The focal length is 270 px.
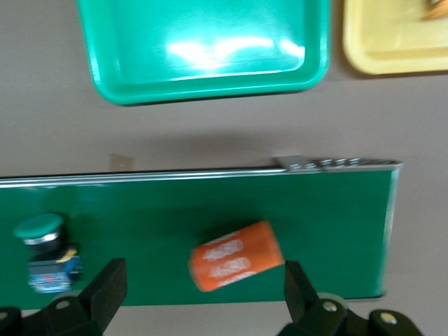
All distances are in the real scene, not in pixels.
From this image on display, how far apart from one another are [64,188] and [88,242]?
6.3 centimetres

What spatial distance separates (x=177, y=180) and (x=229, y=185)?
0.172ft

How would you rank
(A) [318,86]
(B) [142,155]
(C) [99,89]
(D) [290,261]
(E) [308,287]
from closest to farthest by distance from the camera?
(E) [308,287] < (D) [290,261] < (C) [99,89] < (A) [318,86] < (B) [142,155]

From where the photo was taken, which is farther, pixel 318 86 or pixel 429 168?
pixel 429 168

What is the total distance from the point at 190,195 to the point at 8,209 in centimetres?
19.1

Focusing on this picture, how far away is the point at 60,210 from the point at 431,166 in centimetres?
43.2

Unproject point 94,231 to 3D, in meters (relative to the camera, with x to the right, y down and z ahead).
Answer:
(-0.138, 0.065, 0.283)

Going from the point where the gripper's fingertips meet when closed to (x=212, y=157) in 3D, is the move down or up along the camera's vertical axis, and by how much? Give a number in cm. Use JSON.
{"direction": "up", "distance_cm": 7.4}

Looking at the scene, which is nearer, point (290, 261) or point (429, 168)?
point (290, 261)

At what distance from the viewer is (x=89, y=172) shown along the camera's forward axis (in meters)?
0.34

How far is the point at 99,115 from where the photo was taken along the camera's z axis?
1.057 feet

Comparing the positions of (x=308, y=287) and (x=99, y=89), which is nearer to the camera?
(x=308, y=287)

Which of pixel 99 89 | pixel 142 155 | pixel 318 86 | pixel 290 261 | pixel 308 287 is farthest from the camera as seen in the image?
pixel 142 155

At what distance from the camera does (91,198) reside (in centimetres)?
27.4

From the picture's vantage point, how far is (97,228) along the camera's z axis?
0.28 metres

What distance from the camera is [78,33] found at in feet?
0.98

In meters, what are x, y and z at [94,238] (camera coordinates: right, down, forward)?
(-0.139, 0.073, 0.285)

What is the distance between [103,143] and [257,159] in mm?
191

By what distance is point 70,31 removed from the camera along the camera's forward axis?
29.9 centimetres

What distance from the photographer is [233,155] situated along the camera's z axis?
0.33m

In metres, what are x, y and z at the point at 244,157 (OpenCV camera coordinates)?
(0.023, -0.014, 0.334)

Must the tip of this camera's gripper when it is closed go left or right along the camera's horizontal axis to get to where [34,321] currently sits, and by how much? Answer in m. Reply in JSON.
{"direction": "left", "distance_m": 0.062}

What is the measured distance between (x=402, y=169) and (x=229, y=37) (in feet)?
0.87

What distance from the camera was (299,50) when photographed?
0.30 meters

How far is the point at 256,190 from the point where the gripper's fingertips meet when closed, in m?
0.12

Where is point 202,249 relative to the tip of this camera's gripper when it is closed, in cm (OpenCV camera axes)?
(-1.2, 1.6, 9.2)

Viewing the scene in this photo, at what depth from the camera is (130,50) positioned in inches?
11.92
